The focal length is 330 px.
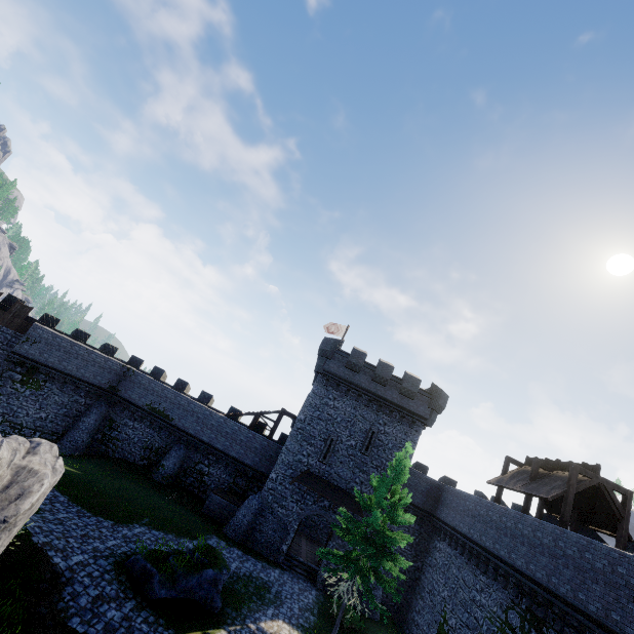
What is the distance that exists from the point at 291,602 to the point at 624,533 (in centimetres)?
1794

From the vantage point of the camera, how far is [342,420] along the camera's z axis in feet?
90.5

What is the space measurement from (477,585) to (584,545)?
8696mm

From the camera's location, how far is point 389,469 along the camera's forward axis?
1929cm

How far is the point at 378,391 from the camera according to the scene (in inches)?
1102

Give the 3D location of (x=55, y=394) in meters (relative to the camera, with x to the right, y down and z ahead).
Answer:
(-22.35, 6.80, 28.38)

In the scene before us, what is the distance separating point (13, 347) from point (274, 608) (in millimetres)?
26932

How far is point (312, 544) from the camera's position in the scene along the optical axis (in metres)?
29.9

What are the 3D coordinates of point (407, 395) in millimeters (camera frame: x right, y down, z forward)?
(7714, 6786, 27652)

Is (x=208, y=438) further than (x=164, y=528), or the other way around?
(x=208, y=438)

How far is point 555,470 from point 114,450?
3406cm

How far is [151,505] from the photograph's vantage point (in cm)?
2214

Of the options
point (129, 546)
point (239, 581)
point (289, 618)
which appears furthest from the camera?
point (239, 581)

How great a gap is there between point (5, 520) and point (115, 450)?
1116 inches

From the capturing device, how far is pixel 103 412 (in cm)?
2999

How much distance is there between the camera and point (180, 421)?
30.0m

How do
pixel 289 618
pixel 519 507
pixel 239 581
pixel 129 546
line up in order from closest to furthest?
1. pixel 129 546
2. pixel 289 618
3. pixel 239 581
4. pixel 519 507

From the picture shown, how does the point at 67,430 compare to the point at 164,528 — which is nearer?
the point at 164,528

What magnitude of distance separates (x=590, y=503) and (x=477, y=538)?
6683mm

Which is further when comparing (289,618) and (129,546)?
(289,618)

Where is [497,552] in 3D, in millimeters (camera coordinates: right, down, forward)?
(10146, 13336, 18313)

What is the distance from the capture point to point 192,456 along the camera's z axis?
2956 cm

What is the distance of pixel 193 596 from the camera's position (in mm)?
14100
